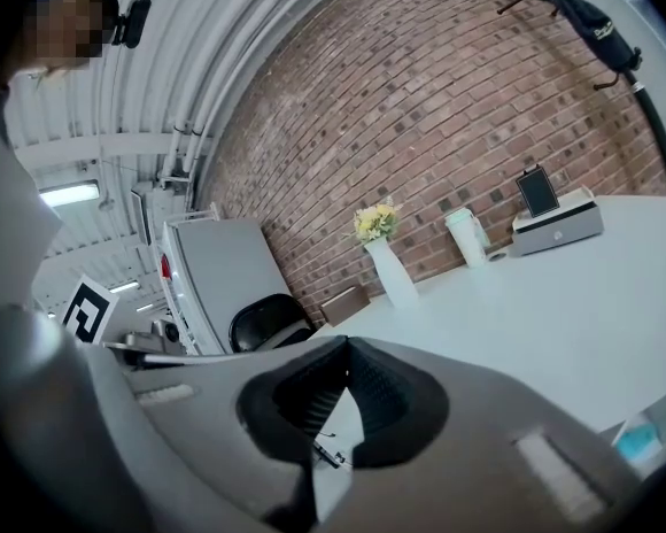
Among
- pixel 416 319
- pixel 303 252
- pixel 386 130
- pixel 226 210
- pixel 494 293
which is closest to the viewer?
pixel 494 293

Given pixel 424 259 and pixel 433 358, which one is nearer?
pixel 433 358

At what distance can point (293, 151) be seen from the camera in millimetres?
865

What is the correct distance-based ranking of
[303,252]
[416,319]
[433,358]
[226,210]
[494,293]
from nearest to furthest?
[433,358]
[494,293]
[416,319]
[303,252]
[226,210]

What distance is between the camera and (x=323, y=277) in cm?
100.8

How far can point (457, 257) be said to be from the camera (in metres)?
0.578

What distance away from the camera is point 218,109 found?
3.288 ft

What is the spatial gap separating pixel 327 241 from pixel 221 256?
58.9cm

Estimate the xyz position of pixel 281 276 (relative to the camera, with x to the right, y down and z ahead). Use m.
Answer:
(-0.332, 0.065, 1.110)

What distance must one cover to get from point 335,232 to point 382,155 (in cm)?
42.5

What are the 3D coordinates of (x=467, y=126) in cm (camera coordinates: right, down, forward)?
(48.1, -49.6, 40.4)

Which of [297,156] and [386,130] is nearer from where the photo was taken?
[386,130]

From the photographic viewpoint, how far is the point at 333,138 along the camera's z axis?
71.1 centimetres

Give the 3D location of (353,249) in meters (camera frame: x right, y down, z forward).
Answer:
(0.098, -0.081, 0.840)

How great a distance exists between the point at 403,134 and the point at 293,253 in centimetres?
88.1

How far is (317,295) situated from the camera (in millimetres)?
1081

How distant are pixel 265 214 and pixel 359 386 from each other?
1.243 m

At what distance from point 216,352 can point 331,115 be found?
125.9 centimetres

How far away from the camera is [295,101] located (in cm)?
75.2

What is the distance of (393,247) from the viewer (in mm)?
720

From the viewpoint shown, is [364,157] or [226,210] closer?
[364,157]

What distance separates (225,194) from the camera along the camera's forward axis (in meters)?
1.442

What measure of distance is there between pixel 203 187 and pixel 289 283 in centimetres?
179.2
